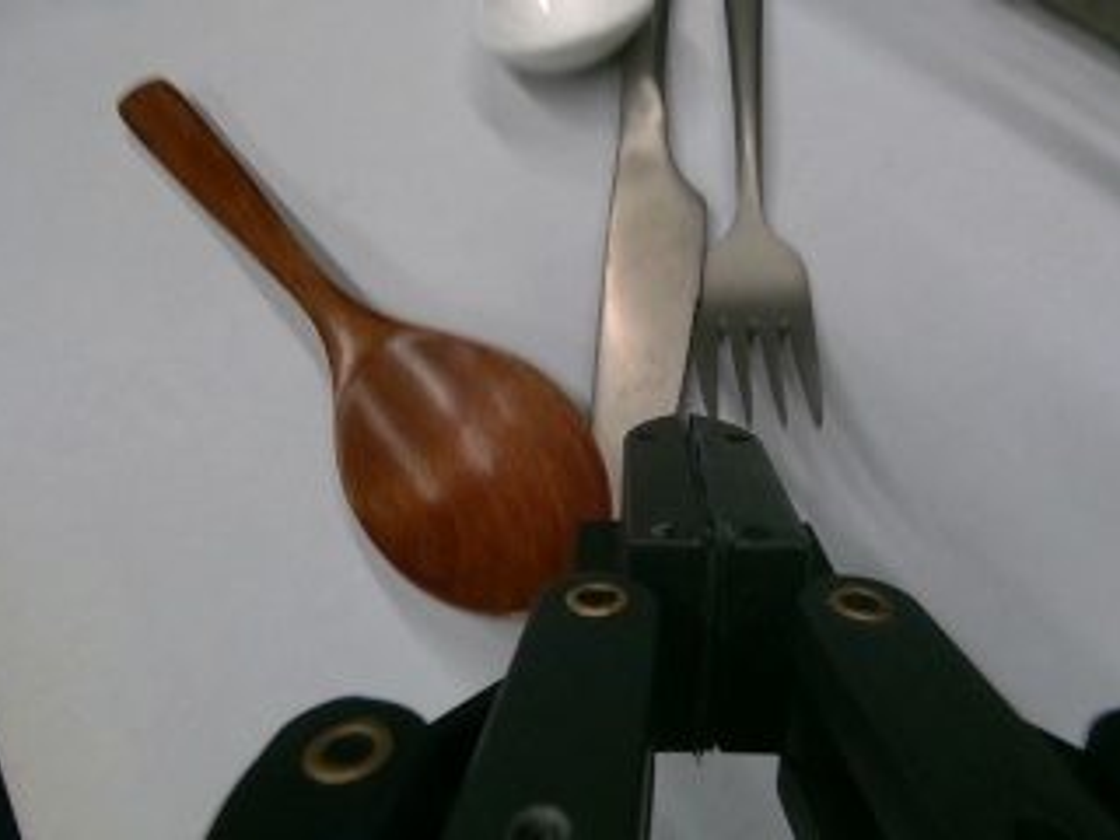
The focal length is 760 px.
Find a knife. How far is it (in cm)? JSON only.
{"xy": [656, 208], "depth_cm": 16.5}
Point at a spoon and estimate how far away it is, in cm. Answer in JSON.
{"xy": [551, 36], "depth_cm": 17.8}
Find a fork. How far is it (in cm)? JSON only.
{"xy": [754, 285], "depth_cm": 15.3}
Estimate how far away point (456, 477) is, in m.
0.13
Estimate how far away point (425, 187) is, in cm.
17.8
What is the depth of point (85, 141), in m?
0.20
